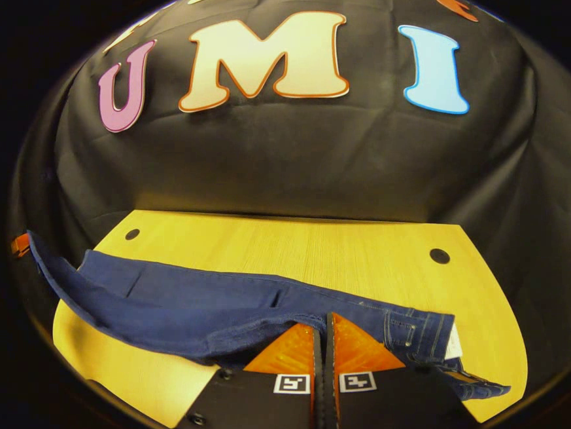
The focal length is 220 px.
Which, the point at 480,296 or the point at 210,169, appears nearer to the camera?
the point at 480,296

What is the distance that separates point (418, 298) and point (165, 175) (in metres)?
0.68

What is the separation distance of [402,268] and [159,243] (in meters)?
0.62

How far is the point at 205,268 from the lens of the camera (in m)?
0.43

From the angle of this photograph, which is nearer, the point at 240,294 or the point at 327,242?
the point at 240,294

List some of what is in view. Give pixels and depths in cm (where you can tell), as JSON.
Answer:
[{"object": "booth wall", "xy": [295, 160], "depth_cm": 45.2}, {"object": "jeans", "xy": [177, 308]}, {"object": "yellow table", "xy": [307, 252], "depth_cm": 46.5}]

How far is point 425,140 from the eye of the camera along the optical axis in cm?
37.9

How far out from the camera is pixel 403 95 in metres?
0.33

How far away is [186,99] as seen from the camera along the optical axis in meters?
0.37

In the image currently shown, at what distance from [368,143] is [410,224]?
0.30 metres

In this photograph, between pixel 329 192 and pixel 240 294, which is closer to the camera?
pixel 240 294

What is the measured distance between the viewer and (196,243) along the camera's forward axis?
0.51 meters

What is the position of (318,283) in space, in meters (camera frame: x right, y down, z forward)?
(0.060, 0.149, 0.380)

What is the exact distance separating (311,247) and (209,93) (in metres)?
0.46

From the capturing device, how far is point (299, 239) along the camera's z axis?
0.51 m

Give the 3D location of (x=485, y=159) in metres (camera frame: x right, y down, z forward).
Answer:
(0.542, -0.191, 0.368)

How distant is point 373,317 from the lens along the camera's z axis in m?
0.27

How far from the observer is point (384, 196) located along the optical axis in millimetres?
483
